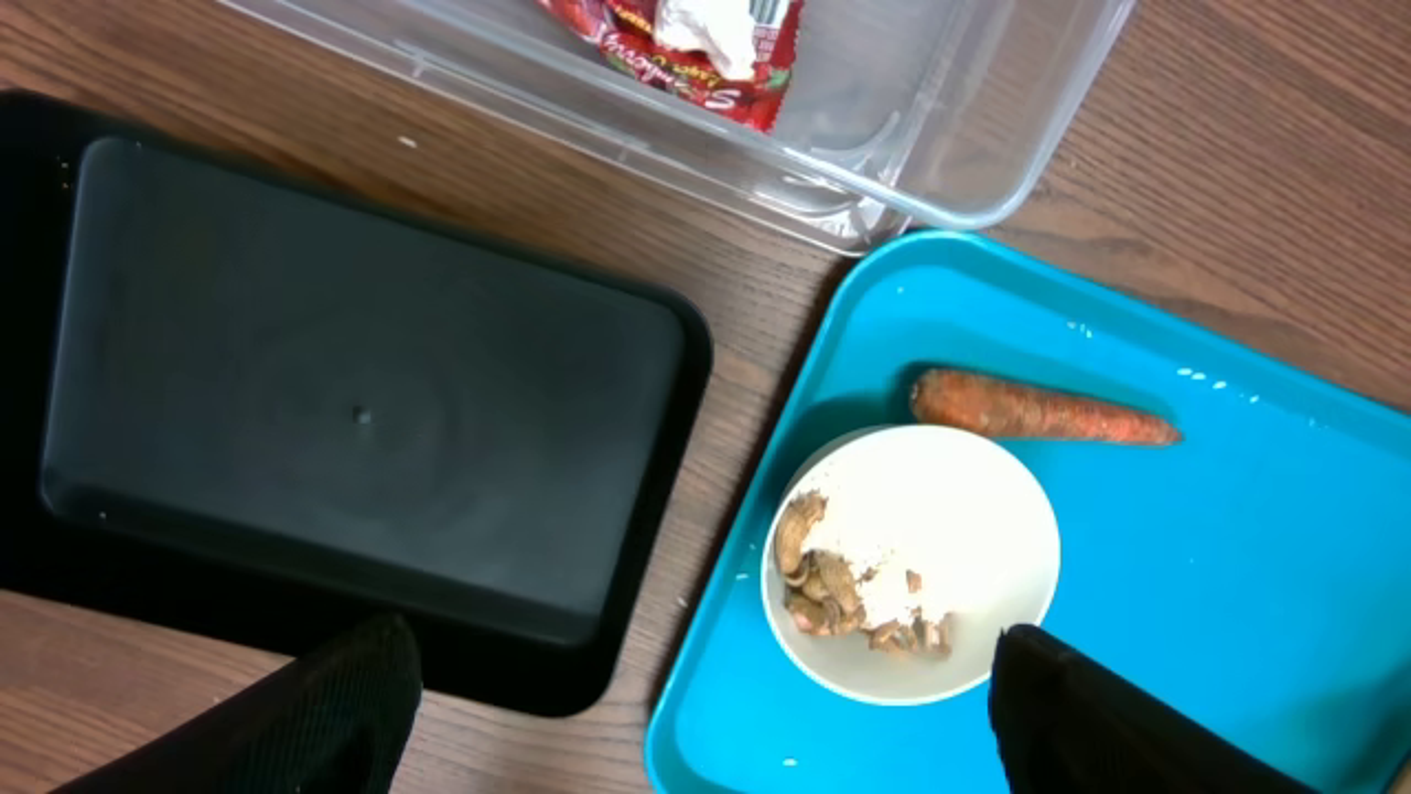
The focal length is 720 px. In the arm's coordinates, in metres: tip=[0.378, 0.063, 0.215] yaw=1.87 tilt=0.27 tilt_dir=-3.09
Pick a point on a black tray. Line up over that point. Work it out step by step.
Black tray: at (261, 492)
Going straight down, the gripper lands at: (671, 376)
Gap right in the picture ≈ -0.180 m
Gap up in the picture ≈ -0.052 m
Picture right, in the arm's axes = (cos(yaw), sin(yaw)) = (cos(1.87), sin(1.87)) = (-0.295, 0.956)
Picture up, in the arm's axes = (-sin(yaw), cos(yaw)) = (-0.956, -0.295)
Move = gap right × picture right + gap up × picture up = -0.180 × (-0.295, 0.956) + (-0.052) × (-0.956, -0.295) = (0.103, -0.157) m
Target = tip + move = (0.378, 0.063) + (0.103, -0.157) = (0.481, -0.094) m
Distance to move = √(0.103² + (-0.157)²) = 0.188 m
Lined up to begin with (within 0.02 m)? 0.188 ≥ 0.02, so no
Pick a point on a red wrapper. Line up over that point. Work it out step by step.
Red wrapper: at (644, 58)
Going straight down, the gripper lands at: (671, 376)
Gap right in the picture ≈ -0.010 m
Gap up in the picture ≈ 0.120 m
Picture right, in the arm's axes = (cos(yaw), sin(yaw)) = (cos(1.87), sin(1.87)) = (-0.295, 0.956)
Picture up, in the arm's axes = (-sin(yaw), cos(yaw)) = (-0.956, -0.295)
Move = gap right × picture right + gap up × picture up = -0.010 × (-0.295, 0.956) + 0.120 × (-0.956, -0.295) = (-0.112, -0.045) m
Target = tip + move = (0.378, 0.063) + (-0.112, -0.045) = (0.266, 0.018) m
Distance to move = √((-0.112)² + (-0.045)²) = 0.121 m
Lined up to begin with (within 0.02 m)? 0.121 ≥ 0.02, so no
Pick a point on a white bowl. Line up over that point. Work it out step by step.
White bowl: at (922, 475)
Going straight down, the gripper lands at: (671, 376)
Gap right in the picture ≈ 0.105 m
Gap up in the picture ≈ -0.039 m
Picture right, in the arm's axes = (cos(yaw), sin(yaw)) = (cos(1.87), sin(1.87)) = (-0.295, 0.956)
Picture up, in the arm's axes = (-sin(yaw), cos(yaw)) = (-0.956, -0.295)
Move = gap right × picture right + gap up × picture up = 0.105 × (-0.295, 0.956) + (-0.039) × (-0.956, -0.295) = (0.006, 0.112) m
Target = tip + move = (0.378, 0.063) + (0.006, 0.112) = (0.384, 0.175) m
Distance to move = √(0.006² + 0.112²) = 0.112 m
Lined up to begin with (within 0.02 m)? 0.112 ≥ 0.02, so no
